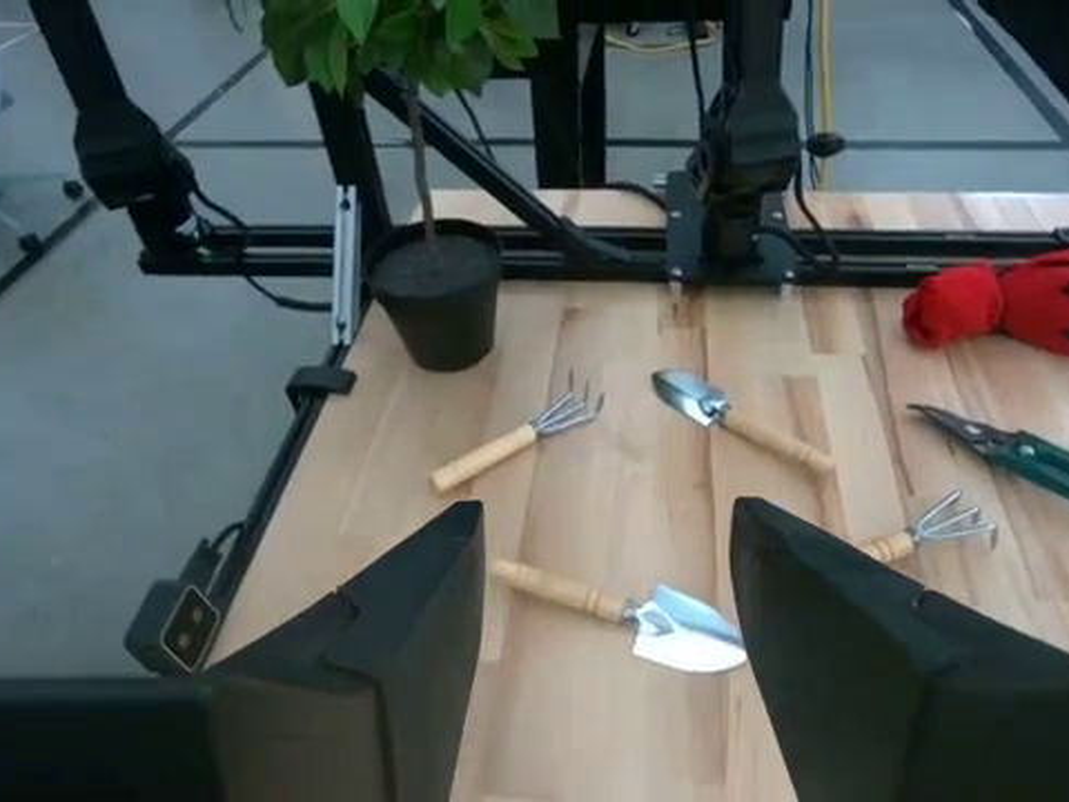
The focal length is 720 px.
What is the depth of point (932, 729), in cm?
6.0
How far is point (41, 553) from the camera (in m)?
1.571
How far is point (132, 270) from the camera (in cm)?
237.0
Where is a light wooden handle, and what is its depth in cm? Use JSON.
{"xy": [468, 466], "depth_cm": 55.8}
